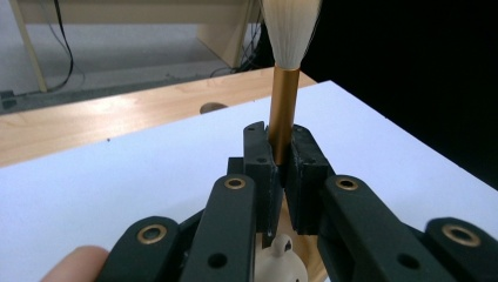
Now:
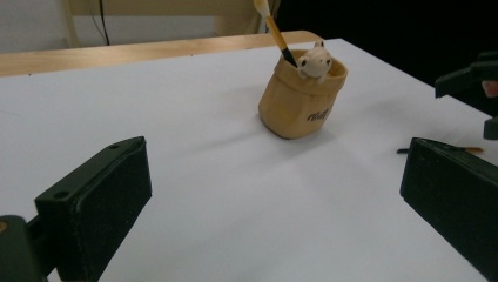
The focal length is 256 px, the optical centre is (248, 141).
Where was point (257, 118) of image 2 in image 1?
out of view
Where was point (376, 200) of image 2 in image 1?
out of view
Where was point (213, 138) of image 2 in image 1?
out of view
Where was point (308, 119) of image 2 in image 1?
out of view
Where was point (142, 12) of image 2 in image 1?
[111, 20]
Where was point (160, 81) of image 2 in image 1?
[27, 215]
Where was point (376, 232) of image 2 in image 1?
out of view
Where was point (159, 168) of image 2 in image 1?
out of view
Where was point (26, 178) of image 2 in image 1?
out of view
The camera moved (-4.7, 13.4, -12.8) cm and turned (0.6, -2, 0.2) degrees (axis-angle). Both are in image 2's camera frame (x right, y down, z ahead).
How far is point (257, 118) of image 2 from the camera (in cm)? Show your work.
In image 1: out of view, so can't triangulate
Estimated depth: about 30.6 cm
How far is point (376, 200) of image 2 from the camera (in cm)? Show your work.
In image 1: out of view, so can't triangulate
Estimated depth: about 24.6 cm
